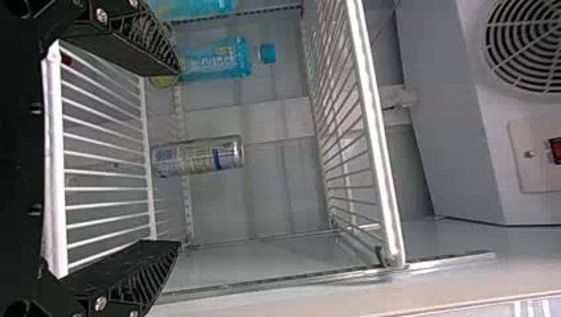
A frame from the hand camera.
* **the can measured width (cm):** 4.9
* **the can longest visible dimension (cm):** 13.3
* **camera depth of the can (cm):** 42.1
